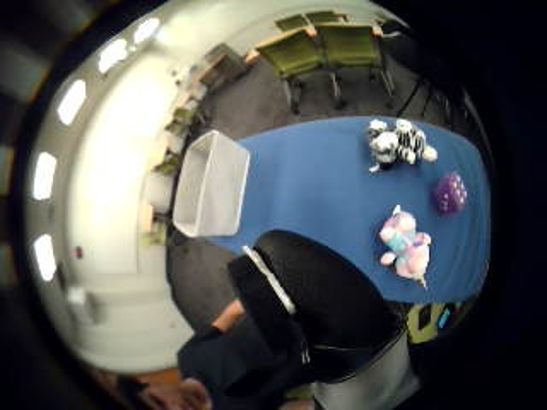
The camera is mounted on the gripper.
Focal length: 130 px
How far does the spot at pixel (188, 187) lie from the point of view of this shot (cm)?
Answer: 54.5
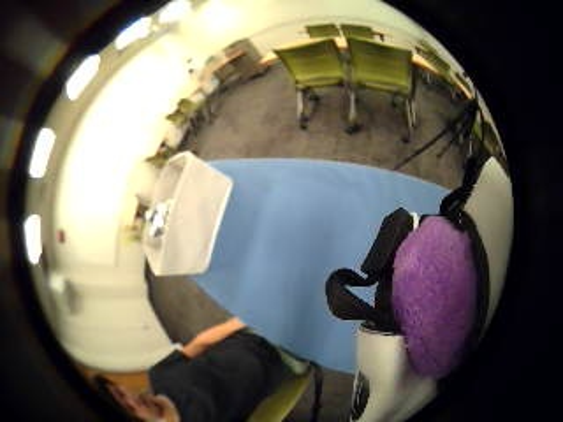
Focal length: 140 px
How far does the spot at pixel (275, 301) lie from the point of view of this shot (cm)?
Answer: 26.5
